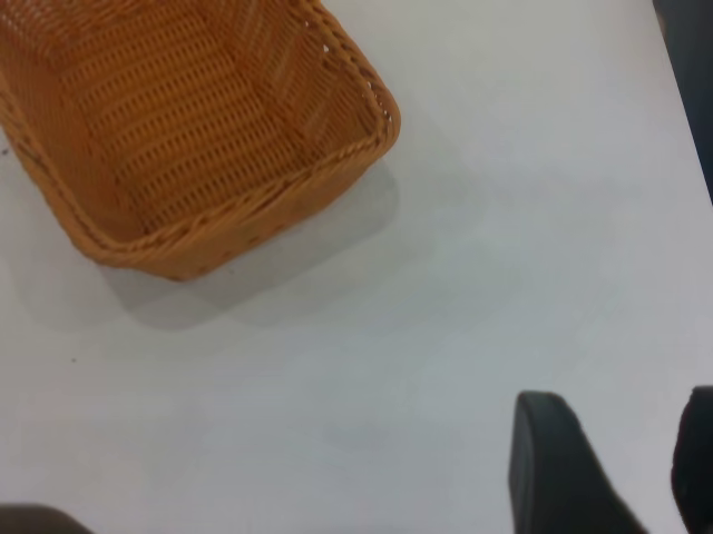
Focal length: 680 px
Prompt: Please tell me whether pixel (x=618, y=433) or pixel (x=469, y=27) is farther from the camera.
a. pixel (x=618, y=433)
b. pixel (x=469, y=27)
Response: b. pixel (x=469, y=27)

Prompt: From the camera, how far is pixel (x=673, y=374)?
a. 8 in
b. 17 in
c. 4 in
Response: b. 17 in

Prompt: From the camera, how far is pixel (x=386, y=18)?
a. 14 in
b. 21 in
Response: b. 21 in

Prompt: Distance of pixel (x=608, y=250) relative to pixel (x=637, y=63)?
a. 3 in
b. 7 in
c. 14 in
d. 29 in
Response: b. 7 in

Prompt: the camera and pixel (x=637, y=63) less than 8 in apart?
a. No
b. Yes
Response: a. No

